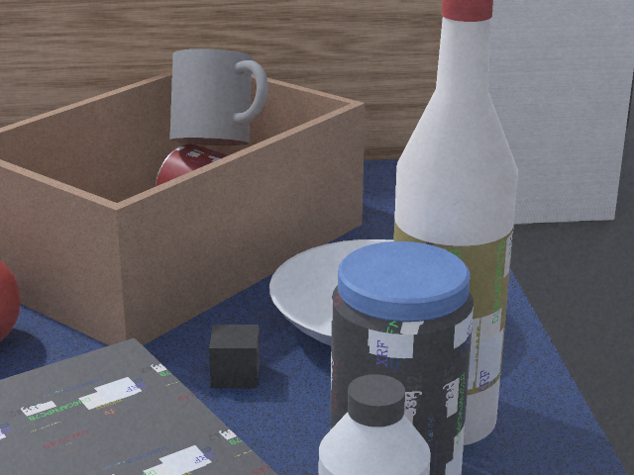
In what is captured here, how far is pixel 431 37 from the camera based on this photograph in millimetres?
1214

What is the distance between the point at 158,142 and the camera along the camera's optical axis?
1126 mm

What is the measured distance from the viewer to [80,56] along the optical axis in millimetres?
1182

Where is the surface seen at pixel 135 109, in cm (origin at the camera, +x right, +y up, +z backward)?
(-17.0, 12.0, -108.9)

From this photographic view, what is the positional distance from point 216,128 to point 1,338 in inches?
10.44

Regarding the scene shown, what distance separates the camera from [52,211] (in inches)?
34.76

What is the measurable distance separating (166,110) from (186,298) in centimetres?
26.7

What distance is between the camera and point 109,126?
1.07m

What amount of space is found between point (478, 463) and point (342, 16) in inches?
22.65

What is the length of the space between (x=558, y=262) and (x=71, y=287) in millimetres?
1917

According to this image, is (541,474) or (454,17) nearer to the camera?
(454,17)

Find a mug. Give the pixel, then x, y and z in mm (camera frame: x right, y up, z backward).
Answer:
[214, 96], at (-89, 122, -1011)

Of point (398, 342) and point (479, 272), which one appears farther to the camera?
point (479, 272)

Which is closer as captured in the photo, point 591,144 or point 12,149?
point 12,149

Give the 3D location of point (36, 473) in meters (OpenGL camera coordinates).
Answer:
(-0.171, -0.144, -0.712)

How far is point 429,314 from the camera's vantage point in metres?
0.65

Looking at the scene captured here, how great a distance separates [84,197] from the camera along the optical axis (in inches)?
33.57

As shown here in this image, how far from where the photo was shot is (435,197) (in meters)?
0.71
